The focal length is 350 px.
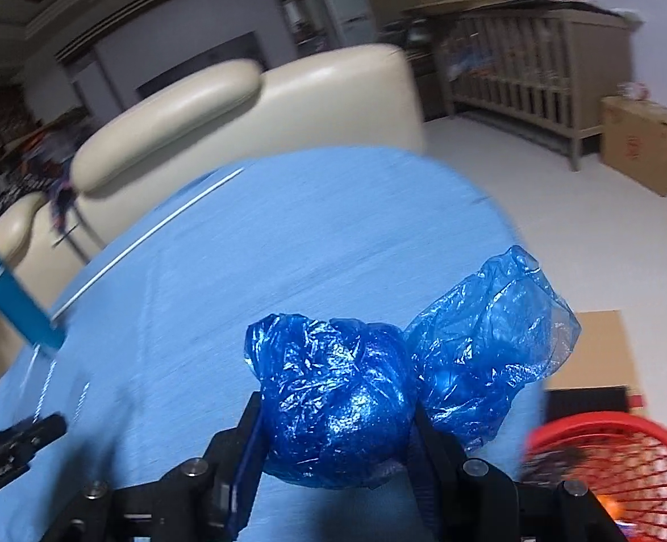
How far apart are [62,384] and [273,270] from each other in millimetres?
268

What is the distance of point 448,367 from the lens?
0.376ft

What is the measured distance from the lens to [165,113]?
2.083 ft

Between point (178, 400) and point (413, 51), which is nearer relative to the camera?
point (178, 400)

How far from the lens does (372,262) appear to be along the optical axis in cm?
29.8

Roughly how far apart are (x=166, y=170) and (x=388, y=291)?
0.652 meters

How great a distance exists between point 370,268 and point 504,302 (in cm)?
17.4

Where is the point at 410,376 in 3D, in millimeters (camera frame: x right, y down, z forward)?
(24, 32, 102)

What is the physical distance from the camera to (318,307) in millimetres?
273

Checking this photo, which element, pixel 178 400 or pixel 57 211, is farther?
pixel 57 211

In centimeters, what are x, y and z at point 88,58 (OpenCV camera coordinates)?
(-280.6, -258.6, 278.7)

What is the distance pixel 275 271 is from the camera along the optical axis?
0.327 metres

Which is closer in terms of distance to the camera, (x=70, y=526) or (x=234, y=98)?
(x=70, y=526)

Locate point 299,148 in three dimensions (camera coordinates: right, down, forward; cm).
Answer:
(-7.8, -29.0, 79.0)

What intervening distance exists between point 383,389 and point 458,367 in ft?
0.110

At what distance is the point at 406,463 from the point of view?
96 millimetres

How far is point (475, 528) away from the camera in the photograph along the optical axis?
5.1 centimetres

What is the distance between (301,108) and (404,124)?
10.92 inches

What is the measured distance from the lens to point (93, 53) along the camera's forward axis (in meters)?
2.780

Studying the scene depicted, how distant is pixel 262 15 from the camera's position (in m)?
3.351

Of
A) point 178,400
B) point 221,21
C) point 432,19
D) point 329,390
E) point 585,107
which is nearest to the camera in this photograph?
point 329,390

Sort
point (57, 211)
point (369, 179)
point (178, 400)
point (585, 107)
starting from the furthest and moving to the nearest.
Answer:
point (585, 107), point (57, 211), point (369, 179), point (178, 400)

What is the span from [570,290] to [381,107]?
0.785m
